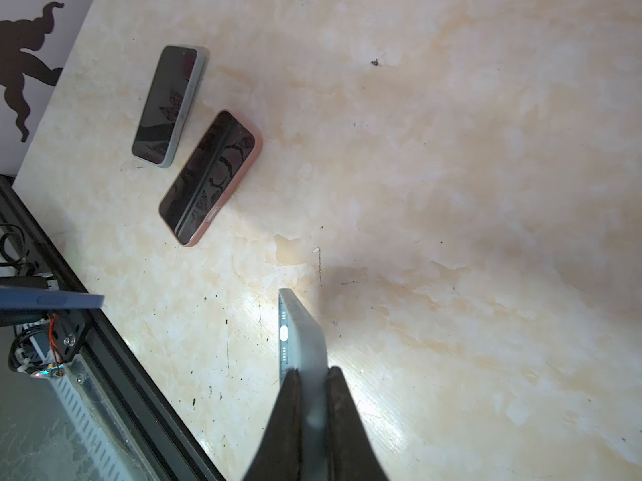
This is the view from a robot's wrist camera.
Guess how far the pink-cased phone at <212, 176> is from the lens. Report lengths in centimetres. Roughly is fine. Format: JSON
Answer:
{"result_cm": 30}
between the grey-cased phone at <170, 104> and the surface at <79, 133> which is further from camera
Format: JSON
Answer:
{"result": "surface at <79, 133>"}
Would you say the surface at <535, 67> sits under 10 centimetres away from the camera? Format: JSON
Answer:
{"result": false}
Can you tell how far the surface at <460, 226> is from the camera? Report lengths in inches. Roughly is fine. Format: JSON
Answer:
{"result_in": 9}
